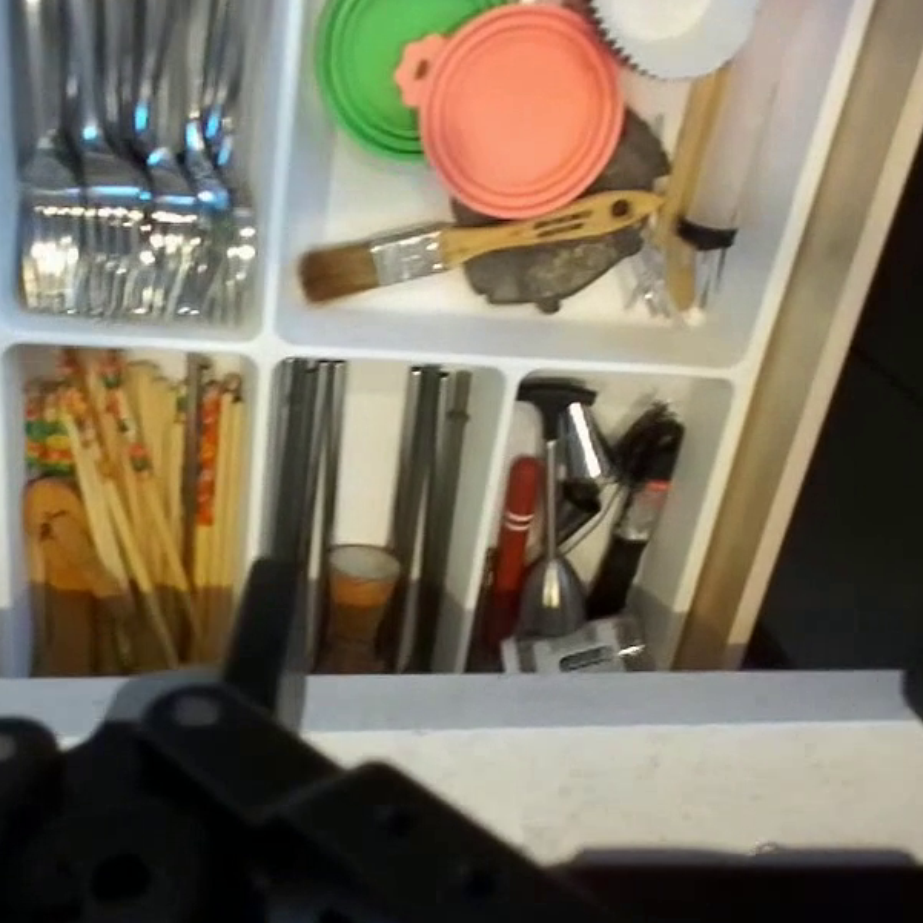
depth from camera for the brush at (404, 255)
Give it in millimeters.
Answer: It's about 531 millimeters away.
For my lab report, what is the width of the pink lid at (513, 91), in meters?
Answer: Something like 0.091 meters.
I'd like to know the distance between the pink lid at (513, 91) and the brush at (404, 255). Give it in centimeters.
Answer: Close to 8.8 centimeters.
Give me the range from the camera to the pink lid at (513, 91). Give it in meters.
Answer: It's roughly 0.498 meters from the lens.
